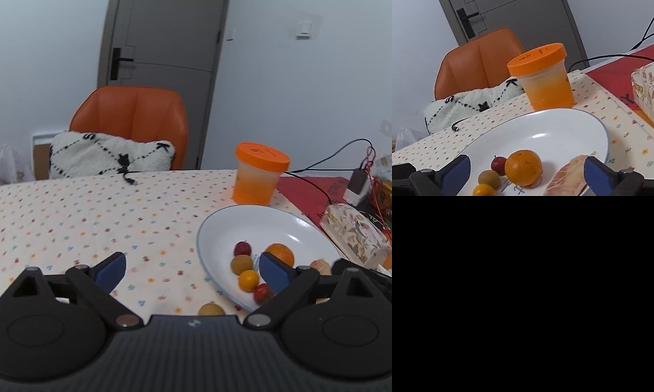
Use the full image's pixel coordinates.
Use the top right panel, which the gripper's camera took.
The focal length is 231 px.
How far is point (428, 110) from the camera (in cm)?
91.5
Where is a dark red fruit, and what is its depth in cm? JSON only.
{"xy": [499, 164], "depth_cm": 27.5}
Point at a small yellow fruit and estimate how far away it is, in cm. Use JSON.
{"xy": [483, 192], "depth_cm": 22.7}
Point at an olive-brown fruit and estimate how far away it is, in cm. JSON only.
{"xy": [489, 178], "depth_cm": 25.1}
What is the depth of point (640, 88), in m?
0.275
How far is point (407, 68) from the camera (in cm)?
157.2
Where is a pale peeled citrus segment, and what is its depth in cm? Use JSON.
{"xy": [565, 182], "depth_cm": 19.4}
